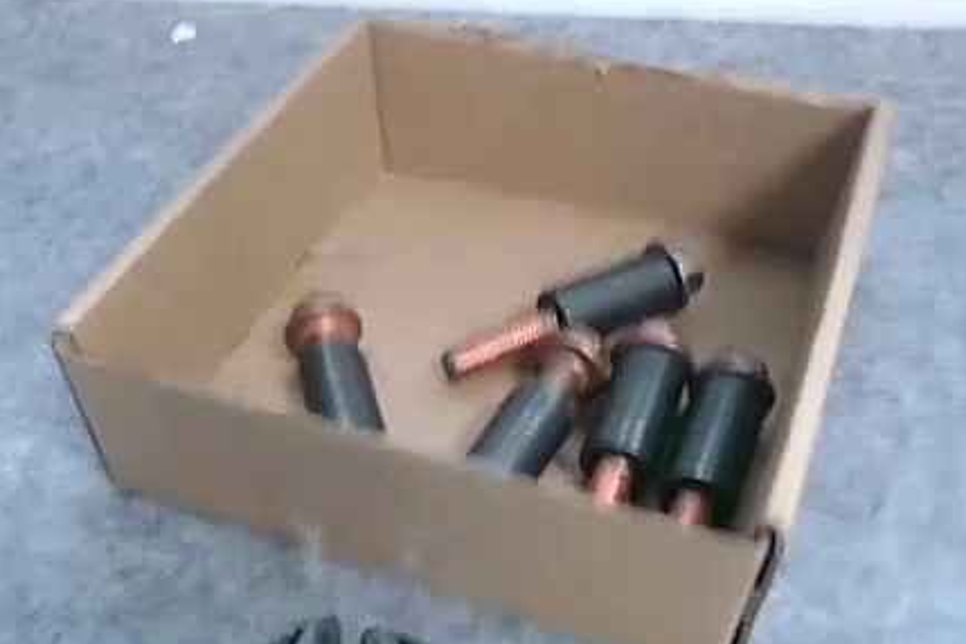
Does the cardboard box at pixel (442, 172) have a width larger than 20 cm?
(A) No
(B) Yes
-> A
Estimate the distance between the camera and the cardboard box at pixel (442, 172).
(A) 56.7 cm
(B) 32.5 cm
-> B
